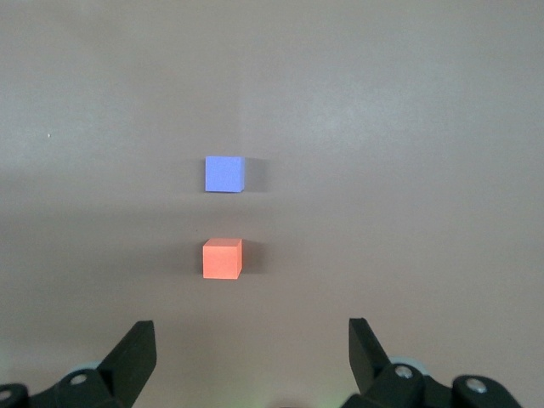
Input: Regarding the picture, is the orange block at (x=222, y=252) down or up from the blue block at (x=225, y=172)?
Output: down
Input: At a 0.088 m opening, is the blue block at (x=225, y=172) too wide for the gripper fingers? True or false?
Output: false
